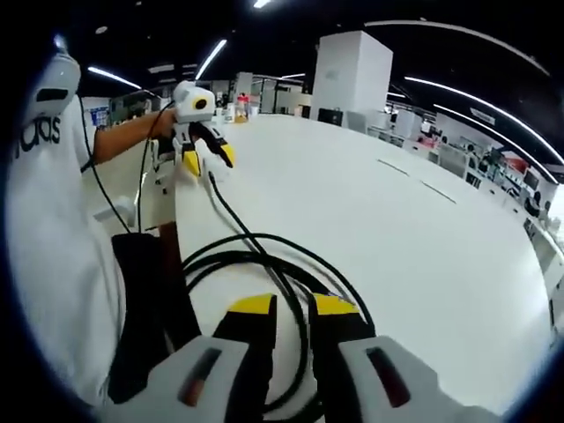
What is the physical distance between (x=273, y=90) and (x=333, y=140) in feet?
21.262

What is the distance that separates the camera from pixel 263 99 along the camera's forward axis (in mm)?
5836

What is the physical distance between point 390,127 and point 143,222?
3368 millimetres

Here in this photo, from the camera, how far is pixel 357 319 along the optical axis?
0.250 ft

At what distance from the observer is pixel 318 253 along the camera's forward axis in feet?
0.591

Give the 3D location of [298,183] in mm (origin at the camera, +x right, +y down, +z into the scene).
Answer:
(11, -53, 315)

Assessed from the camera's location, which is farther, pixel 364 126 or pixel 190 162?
pixel 364 126

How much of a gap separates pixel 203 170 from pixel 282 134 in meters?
0.493

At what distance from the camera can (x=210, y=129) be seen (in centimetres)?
31.2

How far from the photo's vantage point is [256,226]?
0.207 meters

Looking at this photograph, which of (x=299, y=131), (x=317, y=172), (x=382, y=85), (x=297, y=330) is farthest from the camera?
(x=382, y=85)

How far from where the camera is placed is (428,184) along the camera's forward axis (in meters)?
0.434

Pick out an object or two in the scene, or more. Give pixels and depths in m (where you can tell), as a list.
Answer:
- cable strand (304,333)
- coil (264,256): 0.162 m
- dark chair (145,308)

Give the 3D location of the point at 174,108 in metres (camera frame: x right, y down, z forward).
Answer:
(-0.232, -0.209, 0.268)

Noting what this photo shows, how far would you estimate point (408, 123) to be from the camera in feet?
6.351

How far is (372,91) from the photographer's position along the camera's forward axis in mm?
2549

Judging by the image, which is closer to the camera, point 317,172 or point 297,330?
point 297,330

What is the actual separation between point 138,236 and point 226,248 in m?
0.299
